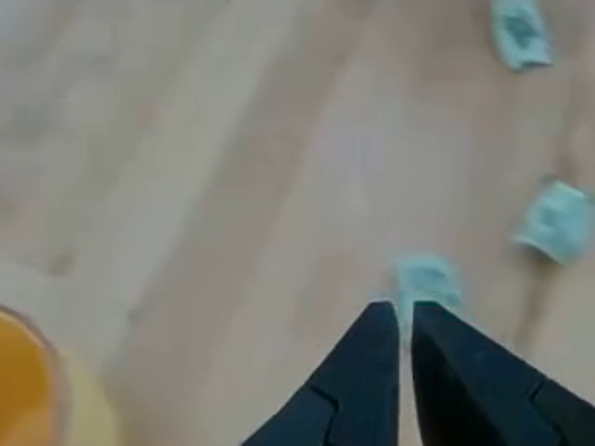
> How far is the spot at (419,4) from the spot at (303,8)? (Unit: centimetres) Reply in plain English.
The distance separating the spot at (419,4) and the spot at (303,8) is roughly 7.9 centimetres.
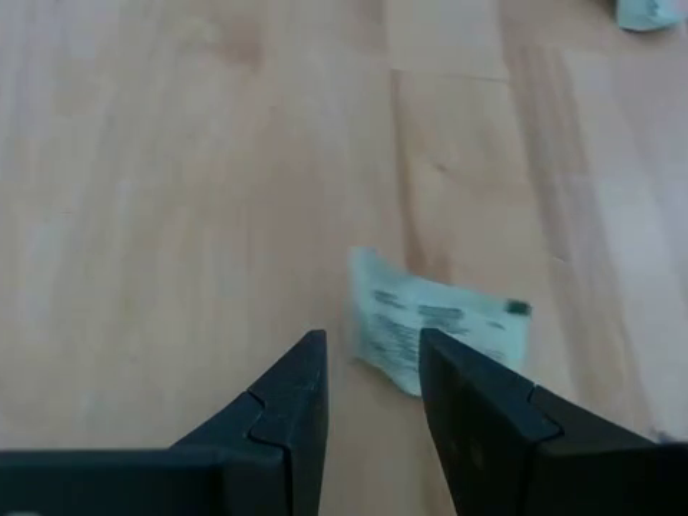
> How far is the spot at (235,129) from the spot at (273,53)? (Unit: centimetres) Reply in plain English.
The distance separating the spot at (235,129) and the spot at (273,53) is roughly 3.7 centimetres.
